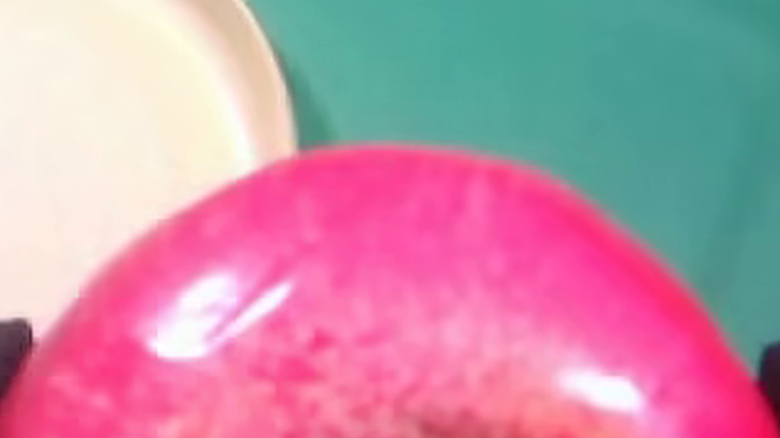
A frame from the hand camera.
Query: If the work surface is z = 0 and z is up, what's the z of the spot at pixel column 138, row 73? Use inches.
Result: 0.0in
